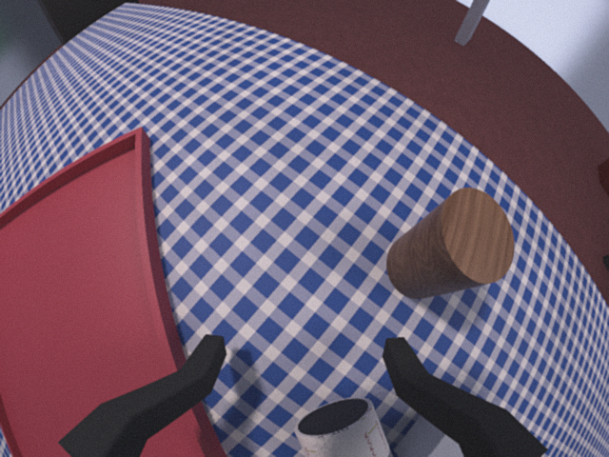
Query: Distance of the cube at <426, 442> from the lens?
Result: Roughly 0.076 metres
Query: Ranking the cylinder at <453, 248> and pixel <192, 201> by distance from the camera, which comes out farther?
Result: Pixel <192, 201>
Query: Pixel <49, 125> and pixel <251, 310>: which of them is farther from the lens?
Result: Pixel <49, 125>
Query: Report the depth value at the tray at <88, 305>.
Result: Roughly 0.103 metres
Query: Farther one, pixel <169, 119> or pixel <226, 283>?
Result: Pixel <169, 119>
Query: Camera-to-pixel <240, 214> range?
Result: Roughly 0.127 metres
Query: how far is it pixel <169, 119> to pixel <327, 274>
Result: Roughly 0.144 metres
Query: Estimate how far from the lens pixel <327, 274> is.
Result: Roughly 0.119 metres
